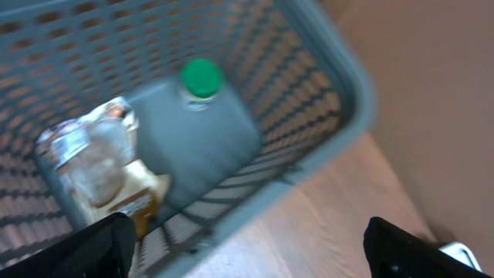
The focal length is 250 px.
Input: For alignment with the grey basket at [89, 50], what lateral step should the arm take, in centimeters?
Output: That's 20.5 cm left.
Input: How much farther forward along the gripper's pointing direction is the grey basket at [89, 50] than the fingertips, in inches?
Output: That'd be 10.6 in.
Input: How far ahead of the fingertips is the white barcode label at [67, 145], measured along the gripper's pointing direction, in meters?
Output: Estimated 0.266 m.
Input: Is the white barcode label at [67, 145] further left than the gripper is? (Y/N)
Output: Y.
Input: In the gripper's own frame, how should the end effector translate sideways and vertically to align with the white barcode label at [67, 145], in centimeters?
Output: Go 27.6 cm left and 10.3 cm down.
